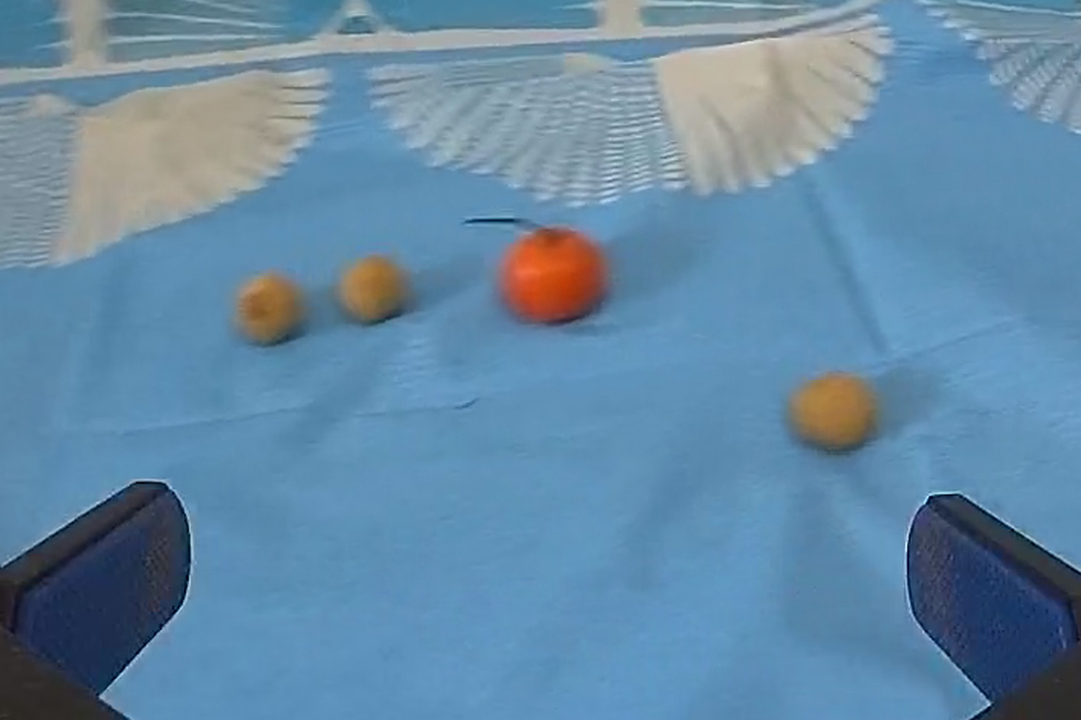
I'm wondering whether the orange at (549,278) is less wide than 100mm. yes
